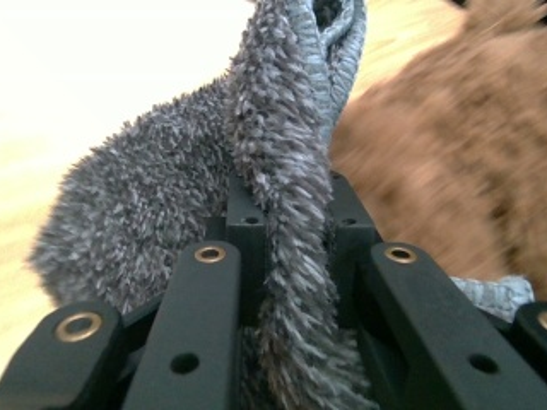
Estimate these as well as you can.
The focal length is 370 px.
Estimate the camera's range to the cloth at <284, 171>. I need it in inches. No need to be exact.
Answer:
About 4 inches
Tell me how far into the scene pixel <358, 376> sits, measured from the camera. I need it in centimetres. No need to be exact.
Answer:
About 8 centimetres
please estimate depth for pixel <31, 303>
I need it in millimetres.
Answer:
About 182 millimetres
